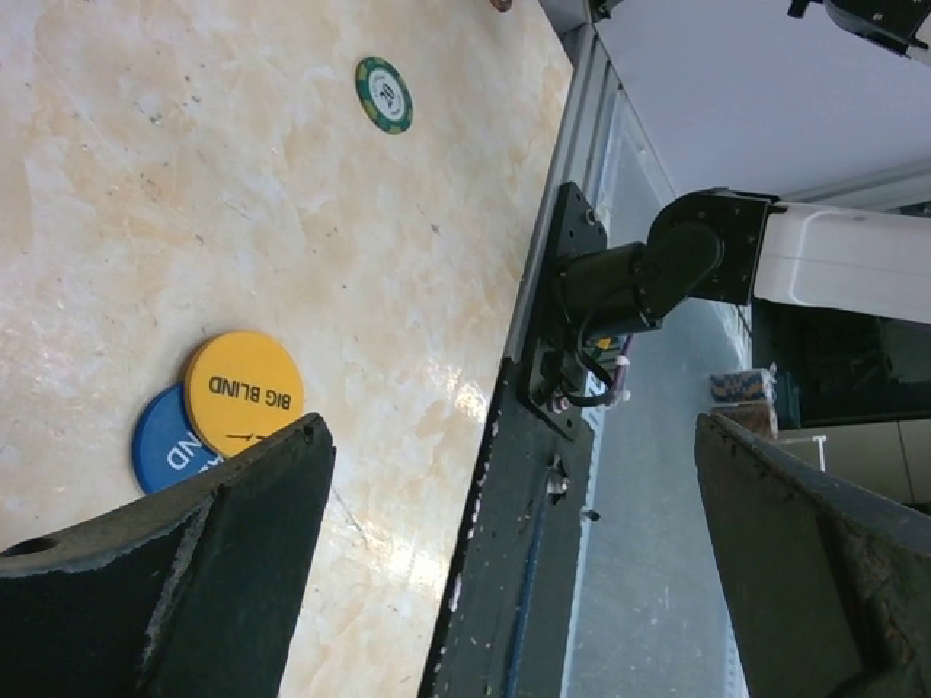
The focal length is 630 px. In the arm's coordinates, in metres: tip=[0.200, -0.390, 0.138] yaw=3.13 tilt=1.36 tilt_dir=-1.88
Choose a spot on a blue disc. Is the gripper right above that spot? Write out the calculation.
Blue disc: pixel (162, 444)
Where the gripper would land: (219, 476)
Offset right in the image ~ -0.023 m
Offset up in the image ~ 0.007 m
Image right, in the arm's axes = (cos(yaw), sin(yaw)) = (cos(3.13), sin(3.13)) = (-1.000, 0.012)
Image up, in the arm's axes = (-sin(yaw), cos(yaw)) = (-0.012, -1.000)
Move = offset right * image right + offset up * image up = -0.023 * (-1.000, 0.012) + 0.007 * (-0.012, -1.000) = (0.023, -0.007) m
New position = tip + move = (0.200, -0.390) + (0.023, -0.007) = (0.223, -0.397) m
Distance to move = sqrt(0.023**2 + (-0.007)**2) = 0.024 m
Lined up (within 0.02 m)? 0.024 >= 0.02, so no
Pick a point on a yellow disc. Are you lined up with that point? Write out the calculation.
Yellow disc: pixel (245, 390)
Where the gripper would land: (219, 476)
Offset right in the image ~ 0.001 m
Offset up in the image ~ 0.030 m
Image right, in the arm's axes = (cos(yaw), sin(yaw)) = (cos(3.13), sin(3.13)) = (-1.000, 0.012)
Image up, in the arm's axes = (-sin(yaw), cos(yaw)) = (-0.012, -1.000)
Move = offset right * image right + offset up * image up = 0.001 * (-1.000, 0.012) + 0.030 * (-0.012, -1.000) = (-0.001, -0.030) m
New position = tip + move = (0.200, -0.390) + (-0.001, -0.030) = (0.199, -0.420) m
Distance to move = sqrt((-0.001)**2 + (-0.030)**2) = 0.030 m
Lined up (within 0.02 m)? 0.030 >= 0.02, so no
